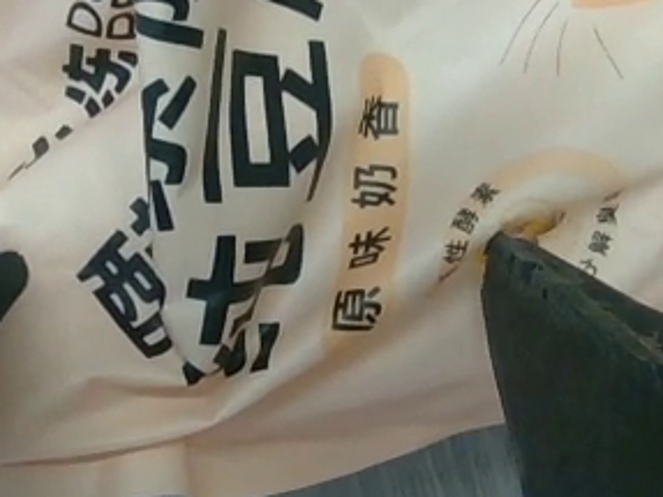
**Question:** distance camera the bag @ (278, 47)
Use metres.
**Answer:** 0.134 metres

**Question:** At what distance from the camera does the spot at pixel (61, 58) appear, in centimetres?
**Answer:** 15.4 centimetres

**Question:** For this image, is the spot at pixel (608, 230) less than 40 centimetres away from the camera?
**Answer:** yes

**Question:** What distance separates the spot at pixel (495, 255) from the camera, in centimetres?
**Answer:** 14.8 centimetres

